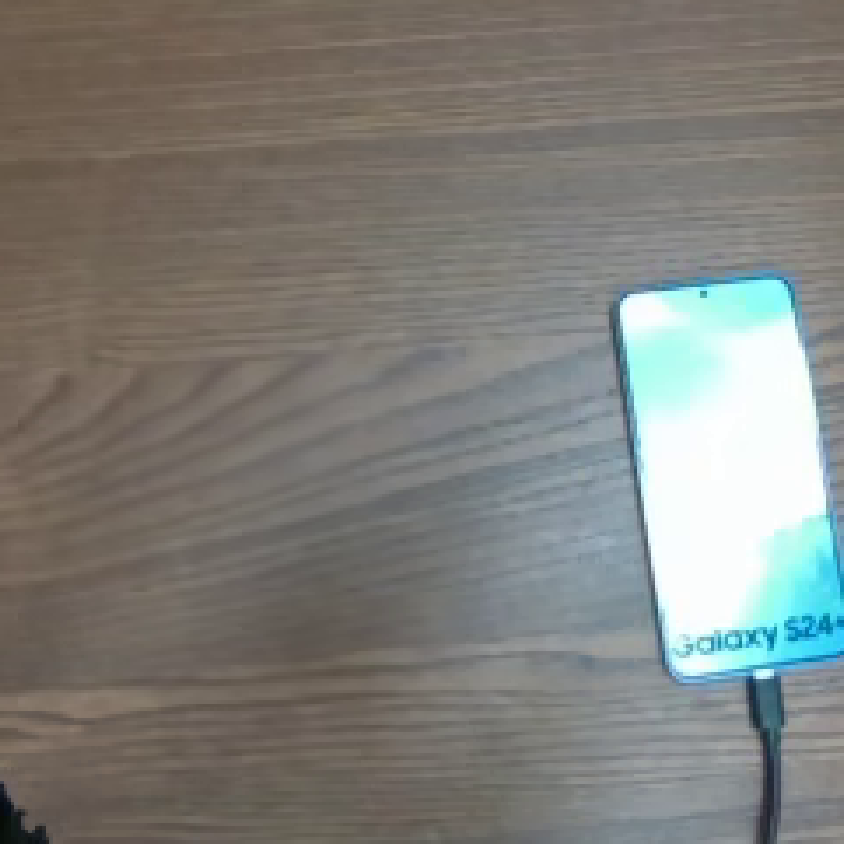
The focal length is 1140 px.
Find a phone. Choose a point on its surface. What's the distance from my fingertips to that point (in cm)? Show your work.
Where the fingertips would meet: pixel (570, 842), depth ≈ 9.5 cm
Phone: pixel (723, 407), depth ≈ 46.1 cm
Forward = object depth − fingertip depth = 46.1 − 9.5 = 36.6 cm
Right of the fingertips ≈ 5.8 cm
Down from the fingertips ≈ -4.6 cm
Total distance = √(forward² + right² + down²) = √(36.6² + 5.8² + (-4.6)²) = 37.3 cm
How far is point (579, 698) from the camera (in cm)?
44.6
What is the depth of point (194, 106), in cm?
47.2
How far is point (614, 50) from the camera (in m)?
0.49
